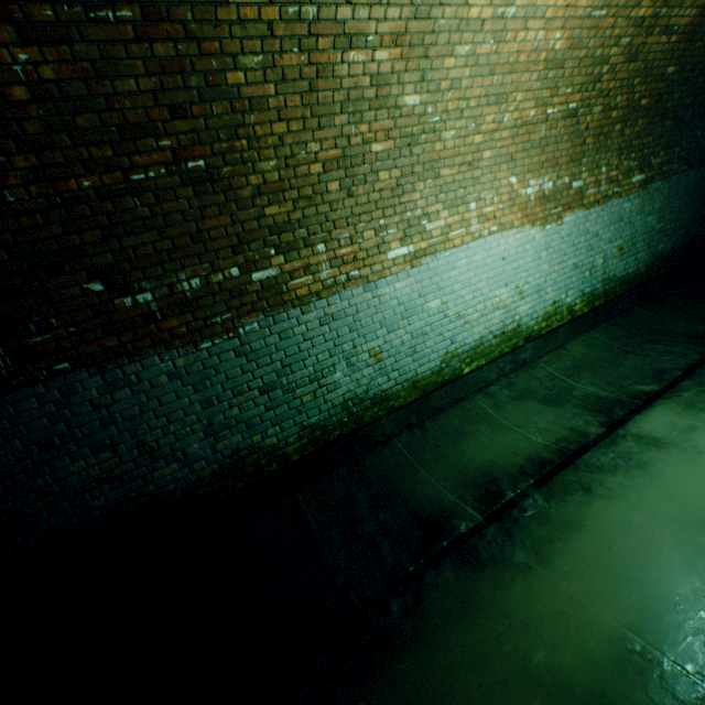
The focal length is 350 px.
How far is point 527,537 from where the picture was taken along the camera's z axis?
294cm

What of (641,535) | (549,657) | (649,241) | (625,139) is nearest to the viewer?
(549,657)

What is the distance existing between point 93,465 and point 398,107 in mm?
4439

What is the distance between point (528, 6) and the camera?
3512 millimetres

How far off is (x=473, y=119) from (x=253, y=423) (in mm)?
4238

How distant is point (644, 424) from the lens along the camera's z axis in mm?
3838

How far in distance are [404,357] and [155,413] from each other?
275 centimetres

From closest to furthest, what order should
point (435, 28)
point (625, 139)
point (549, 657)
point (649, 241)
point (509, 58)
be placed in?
point (549, 657) → point (435, 28) → point (509, 58) → point (625, 139) → point (649, 241)

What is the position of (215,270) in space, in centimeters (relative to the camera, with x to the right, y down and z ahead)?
(-128, -77, 330)

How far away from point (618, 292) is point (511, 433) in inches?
157

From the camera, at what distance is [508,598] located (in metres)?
2.51

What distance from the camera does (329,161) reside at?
3496 mm

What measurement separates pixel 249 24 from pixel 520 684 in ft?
15.2

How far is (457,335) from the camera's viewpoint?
4.69 meters

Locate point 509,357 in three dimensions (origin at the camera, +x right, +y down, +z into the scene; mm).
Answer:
(2223, 70, 4992)

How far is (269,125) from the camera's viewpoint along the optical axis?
10.1 feet

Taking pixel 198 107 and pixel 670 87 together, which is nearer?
pixel 198 107

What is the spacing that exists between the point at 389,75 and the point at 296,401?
332 cm

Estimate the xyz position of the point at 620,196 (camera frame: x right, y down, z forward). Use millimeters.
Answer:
(4468, -2596, 5871)

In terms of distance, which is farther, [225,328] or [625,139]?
[625,139]

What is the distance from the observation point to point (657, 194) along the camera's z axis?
249 inches

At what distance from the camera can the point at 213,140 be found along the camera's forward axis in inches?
115
